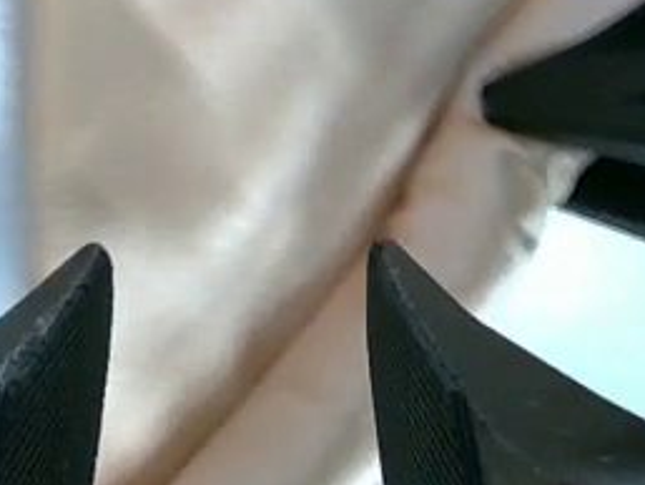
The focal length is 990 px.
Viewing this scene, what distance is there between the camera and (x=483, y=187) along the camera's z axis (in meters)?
0.228

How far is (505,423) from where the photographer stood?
0.084 metres

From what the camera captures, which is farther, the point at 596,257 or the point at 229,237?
the point at 596,257

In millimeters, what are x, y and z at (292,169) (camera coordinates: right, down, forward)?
(-7, -16, 218)

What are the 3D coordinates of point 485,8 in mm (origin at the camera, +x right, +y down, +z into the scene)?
(41, -59, 249)

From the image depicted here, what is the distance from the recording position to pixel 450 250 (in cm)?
22.6

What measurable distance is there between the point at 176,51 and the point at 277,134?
1.29 inches

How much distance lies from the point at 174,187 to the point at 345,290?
0.180 feet

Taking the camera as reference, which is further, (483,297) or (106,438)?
(483,297)

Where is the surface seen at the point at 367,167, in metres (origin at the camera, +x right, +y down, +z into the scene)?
(0.010, -0.018, 0.234)

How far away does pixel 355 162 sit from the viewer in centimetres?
23.1

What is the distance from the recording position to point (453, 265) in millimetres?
225

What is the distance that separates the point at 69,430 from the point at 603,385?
9.85 inches

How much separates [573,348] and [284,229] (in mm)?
131

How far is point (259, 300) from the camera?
220 millimetres

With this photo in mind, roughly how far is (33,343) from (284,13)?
123mm

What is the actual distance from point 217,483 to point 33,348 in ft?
0.373

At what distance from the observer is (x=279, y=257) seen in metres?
0.222

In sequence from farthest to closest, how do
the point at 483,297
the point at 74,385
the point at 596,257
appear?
the point at 596,257, the point at 483,297, the point at 74,385

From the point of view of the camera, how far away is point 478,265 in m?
0.226

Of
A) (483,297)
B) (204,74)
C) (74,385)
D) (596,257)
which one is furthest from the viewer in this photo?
(596,257)

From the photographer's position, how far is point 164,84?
0.189 meters

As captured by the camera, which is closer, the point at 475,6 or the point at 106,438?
the point at 106,438
